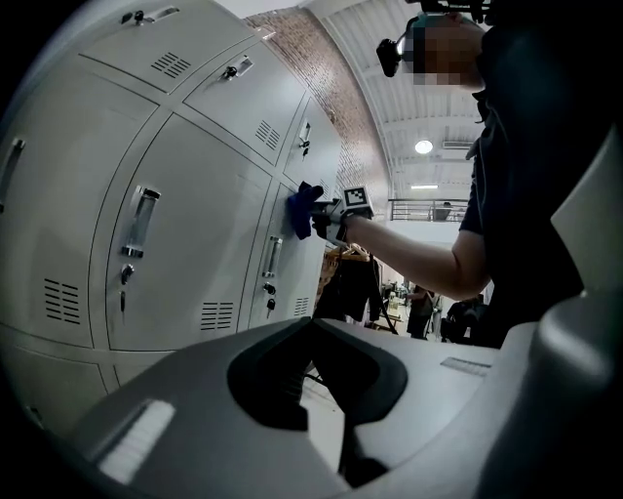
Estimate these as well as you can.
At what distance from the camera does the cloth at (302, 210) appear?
approximately 41.0 cm
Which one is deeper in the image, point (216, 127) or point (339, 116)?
point (339, 116)
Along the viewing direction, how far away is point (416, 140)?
approximately 313.9 cm
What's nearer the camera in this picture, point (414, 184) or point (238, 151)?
point (238, 151)
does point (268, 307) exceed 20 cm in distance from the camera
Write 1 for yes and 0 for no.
1
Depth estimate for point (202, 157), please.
approximately 21.1 cm
